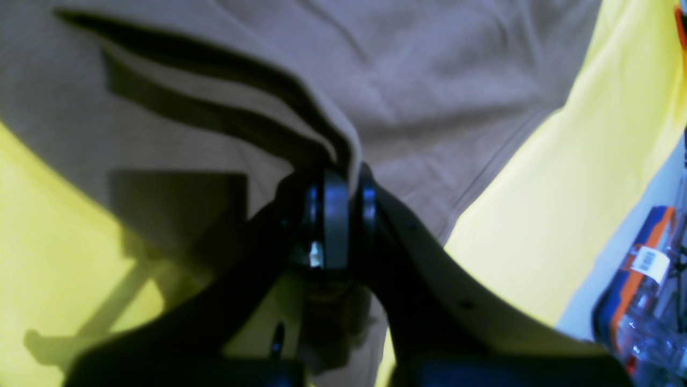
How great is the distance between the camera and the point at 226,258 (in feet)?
0.385

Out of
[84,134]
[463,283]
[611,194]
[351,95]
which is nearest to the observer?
[463,283]

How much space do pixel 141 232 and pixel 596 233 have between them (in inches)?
16.05

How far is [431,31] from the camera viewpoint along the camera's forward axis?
0.492ft

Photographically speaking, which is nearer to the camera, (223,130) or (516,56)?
(223,130)

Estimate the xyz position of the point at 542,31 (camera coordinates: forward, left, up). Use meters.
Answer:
(0.190, -0.129, 0.106)

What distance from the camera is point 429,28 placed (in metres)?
0.149

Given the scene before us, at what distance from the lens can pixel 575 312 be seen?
0.337 m

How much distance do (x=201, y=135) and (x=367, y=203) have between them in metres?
0.064

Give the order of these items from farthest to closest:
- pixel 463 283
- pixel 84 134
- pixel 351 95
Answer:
pixel 351 95, pixel 84 134, pixel 463 283

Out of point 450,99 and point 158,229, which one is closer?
point 158,229

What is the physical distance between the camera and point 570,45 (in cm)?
20.8

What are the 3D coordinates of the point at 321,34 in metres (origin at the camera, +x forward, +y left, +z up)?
(0.116, 0.009, 0.063)

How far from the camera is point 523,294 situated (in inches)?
10.68

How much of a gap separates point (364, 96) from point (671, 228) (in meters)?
0.485

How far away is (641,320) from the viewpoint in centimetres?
35.1

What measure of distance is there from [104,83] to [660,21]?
0.430 meters

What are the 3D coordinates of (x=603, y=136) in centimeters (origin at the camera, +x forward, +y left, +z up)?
(27.1, -24.1, 5.3)

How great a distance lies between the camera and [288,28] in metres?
0.111

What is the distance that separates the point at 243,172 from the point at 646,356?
524 millimetres

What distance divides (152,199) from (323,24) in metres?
0.091

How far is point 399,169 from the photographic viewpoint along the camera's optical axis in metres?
0.161
